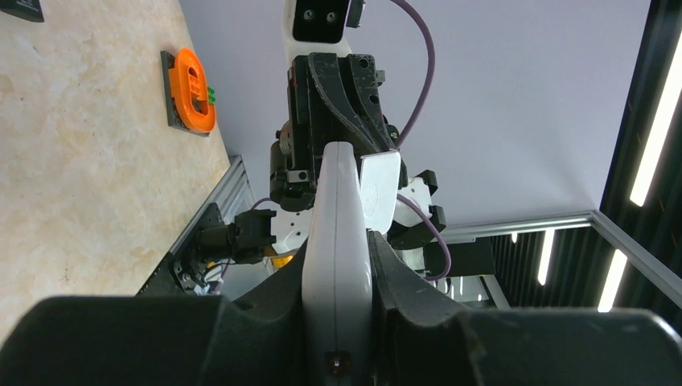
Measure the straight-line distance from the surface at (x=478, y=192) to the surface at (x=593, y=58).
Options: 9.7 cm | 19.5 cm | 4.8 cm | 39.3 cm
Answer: 39.3 cm
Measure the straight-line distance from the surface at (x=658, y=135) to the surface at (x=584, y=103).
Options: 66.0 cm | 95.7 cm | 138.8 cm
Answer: 138.8 cm
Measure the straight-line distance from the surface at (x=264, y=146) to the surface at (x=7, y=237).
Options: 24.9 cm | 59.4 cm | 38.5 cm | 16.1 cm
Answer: 59.4 cm
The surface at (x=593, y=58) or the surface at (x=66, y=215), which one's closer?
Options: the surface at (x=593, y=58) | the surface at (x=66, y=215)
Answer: the surface at (x=66, y=215)
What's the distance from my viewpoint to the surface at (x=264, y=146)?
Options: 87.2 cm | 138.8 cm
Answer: 87.2 cm
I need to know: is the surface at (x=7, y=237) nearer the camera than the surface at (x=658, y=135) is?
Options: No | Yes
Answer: Yes
